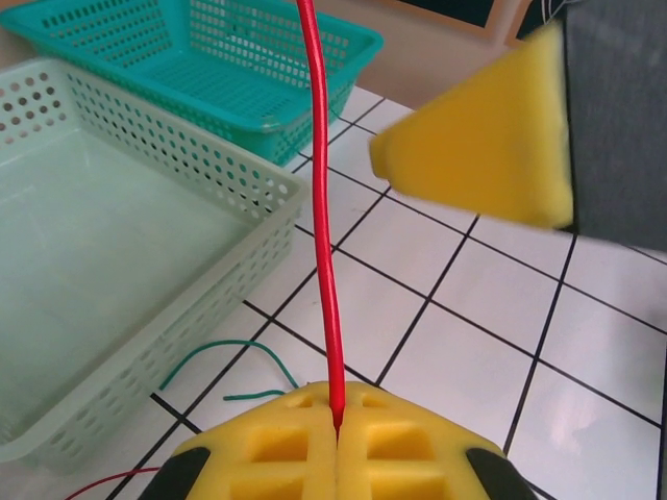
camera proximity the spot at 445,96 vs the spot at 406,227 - the spot at 445,96
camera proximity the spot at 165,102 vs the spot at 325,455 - the spot at 325,455
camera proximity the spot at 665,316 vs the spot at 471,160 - the spot at 471,160
